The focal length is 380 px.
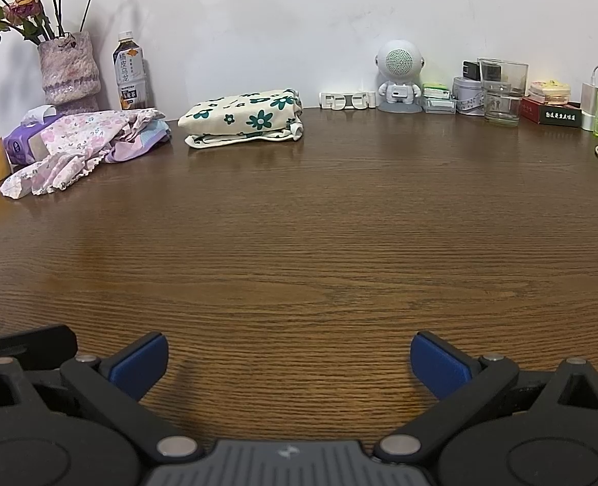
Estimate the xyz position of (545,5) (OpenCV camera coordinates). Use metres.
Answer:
(0.502, -0.477, 0.536)

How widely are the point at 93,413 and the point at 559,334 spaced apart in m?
0.209

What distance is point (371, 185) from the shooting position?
0.350m

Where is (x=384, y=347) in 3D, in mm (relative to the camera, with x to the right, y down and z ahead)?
(42, 51, 178)

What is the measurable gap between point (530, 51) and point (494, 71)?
19.4 cm

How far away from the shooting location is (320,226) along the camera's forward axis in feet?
0.943

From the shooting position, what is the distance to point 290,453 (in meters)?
0.054

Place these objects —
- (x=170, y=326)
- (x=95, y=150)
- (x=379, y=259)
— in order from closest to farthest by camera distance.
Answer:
(x=170, y=326), (x=379, y=259), (x=95, y=150)

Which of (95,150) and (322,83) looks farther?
(322,83)

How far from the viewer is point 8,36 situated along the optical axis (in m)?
0.698

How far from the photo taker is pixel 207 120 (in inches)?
19.77

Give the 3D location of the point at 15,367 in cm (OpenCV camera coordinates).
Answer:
(-6.7, 3.0, 6.8)

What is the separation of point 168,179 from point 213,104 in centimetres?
18.6

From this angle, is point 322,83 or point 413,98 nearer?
point 413,98

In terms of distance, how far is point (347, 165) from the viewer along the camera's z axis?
404mm

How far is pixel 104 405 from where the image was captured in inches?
2.48

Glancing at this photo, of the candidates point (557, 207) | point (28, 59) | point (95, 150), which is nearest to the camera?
point (557, 207)

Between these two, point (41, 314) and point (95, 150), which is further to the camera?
point (95, 150)

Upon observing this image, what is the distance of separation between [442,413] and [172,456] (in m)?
0.050

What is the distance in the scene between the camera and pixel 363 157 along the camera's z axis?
42.3 cm

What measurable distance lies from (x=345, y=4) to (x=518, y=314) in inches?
26.02

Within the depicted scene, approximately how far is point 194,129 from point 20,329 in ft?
1.252

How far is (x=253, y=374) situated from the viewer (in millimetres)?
170
